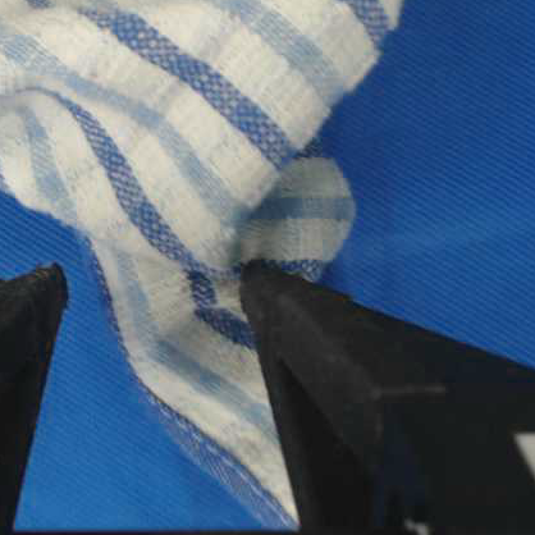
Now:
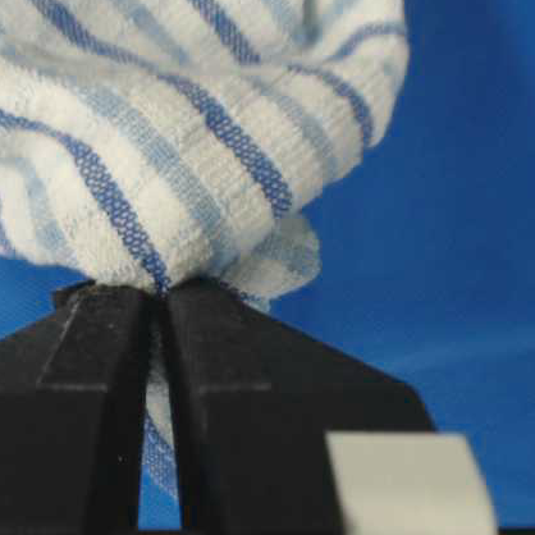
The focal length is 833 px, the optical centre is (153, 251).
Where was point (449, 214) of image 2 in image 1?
[496, 46]
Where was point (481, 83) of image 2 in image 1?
out of view
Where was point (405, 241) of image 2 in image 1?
[438, 80]
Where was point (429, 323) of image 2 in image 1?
[465, 183]
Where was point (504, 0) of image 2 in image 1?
out of view
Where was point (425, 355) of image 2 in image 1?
[458, 223]
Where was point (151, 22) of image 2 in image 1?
out of view
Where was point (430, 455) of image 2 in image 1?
out of view
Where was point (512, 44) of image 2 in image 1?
out of view
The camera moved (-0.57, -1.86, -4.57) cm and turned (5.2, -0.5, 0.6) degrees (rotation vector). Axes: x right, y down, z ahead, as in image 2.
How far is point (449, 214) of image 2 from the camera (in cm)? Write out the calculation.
In image 1: (496, 46)
Lens distortion: small
Corrected for the turn = (496, 46) rotated by (-5.2, 0.5, -0.6) degrees = (496, 121)
Shift in y = 121 − 214 = -93 px
Pixels from centre = 121 − 251 = -130 px
Depth = (focal length × move down − pixels from centre × move ahead) / shift = (833 × (-1.86) − (-130) × (-4.57)) / (-93) = (-1549.38 − 594.1) / (-93) = -2143.48 / (-93) = 23.0 cm
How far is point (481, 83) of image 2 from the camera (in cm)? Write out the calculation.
In image 1: out of view, so can't triangulate
Estimated depth ≈ 23.5 cm
